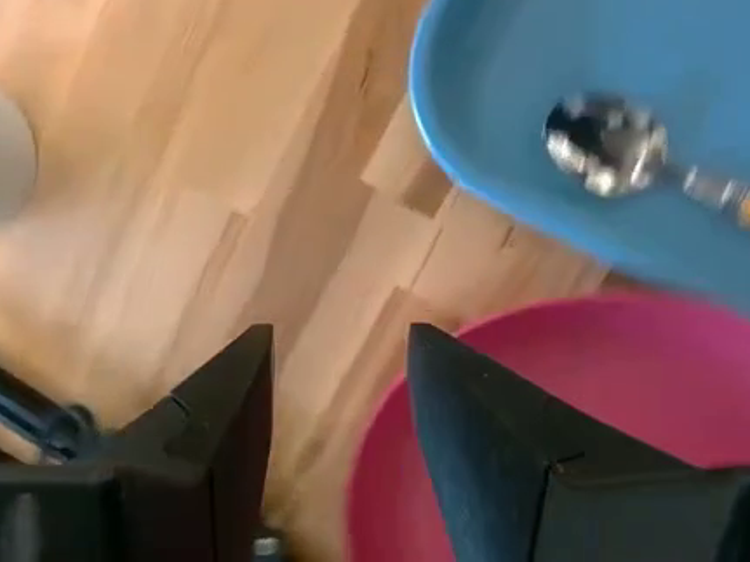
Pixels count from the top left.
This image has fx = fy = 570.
1. Which side of centre, left or right, is the only one the spoon @ <602, 134> is present in?
right
2. Which direction, left or right, would you tug the spoon @ <602, 134> to get it nearer the middle of the image?
left
3. Would the test x < width / 2 evaluate to true for the tray @ <693, 23>?
no
